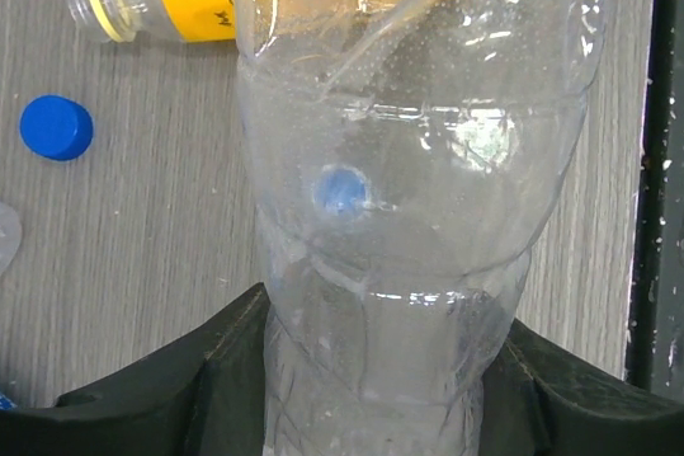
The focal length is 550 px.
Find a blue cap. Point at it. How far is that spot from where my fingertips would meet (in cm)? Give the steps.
Where the fingertips would meet: pixel (362, 296), depth: about 14.9 cm
Blue cap: pixel (55, 122), depth: about 25.7 cm
Forward = object depth - fingertip depth = 25.7 - 14.9 = 10.8 cm
Right of the fingertips: about -14.8 cm
Down from the fingertips: about -6.8 cm
Total distance = sqrt(forward^2 + right^2 + down^2) = sqrt(10.8^2 + (-14.8)^2 + (-6.8)^2) = 19.5 cm
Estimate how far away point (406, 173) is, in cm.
7.5
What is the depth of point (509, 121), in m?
0.074
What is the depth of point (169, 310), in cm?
26.4
